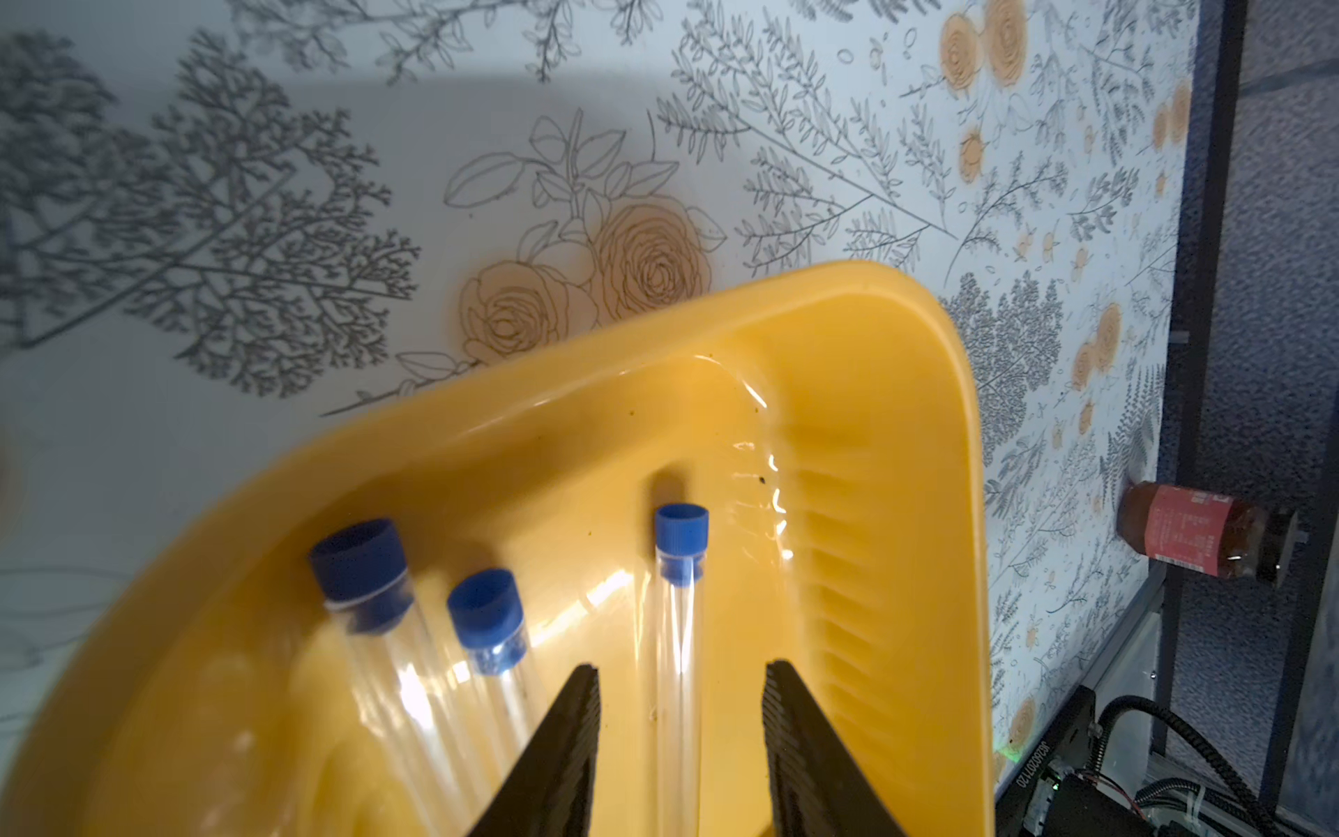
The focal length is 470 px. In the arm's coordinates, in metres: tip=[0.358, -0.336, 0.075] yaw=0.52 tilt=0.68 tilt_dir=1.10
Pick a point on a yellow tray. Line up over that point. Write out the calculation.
Yellow tray: pixel (905, 311)
Where the gripper would land: (584, 587)
Offset right in the picture: about 0.045 m
Offset up in the picture: about 0.070 m
Picture right, in the arm's axes = (cos(yaw), sin(yaw)) = (cos(0.52), sin(0.52)) = (0.868, 0.497)
Picture up, in the arm's axes = (-sin(yaw), cos(yaw)) = (-0.497, 0.868)
Move = offset right * picture right + offset up * picture up = 0.045 * (0.868, 0.497) + 0.070 * (-0.497, 0.868) = (0.004, 0.083) m
Goal = tip + move = (0.358, -0.336) + (0.004, 0.083) = (0.362, -0.253) m
Distance to move = sqrt(0.004^2 + 0.083^2) = 0.083 m
Lined up before the move (within 0.02 m)? 0.083 >= 0.02, so no
